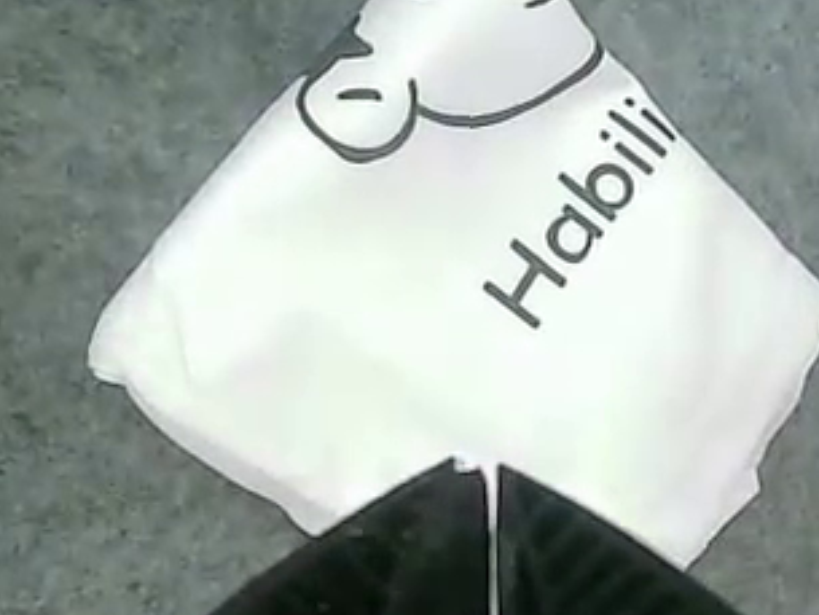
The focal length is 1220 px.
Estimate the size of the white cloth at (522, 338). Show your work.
True size ~ 16.5 cm
Endpoints: (266, 111), (726, 519)
Apparent size = sqrt((726 - 266)**2 + (519 - 111)**2) = 615 px
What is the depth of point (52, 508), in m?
0.279
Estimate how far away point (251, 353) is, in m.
0.273
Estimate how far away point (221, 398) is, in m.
0.271
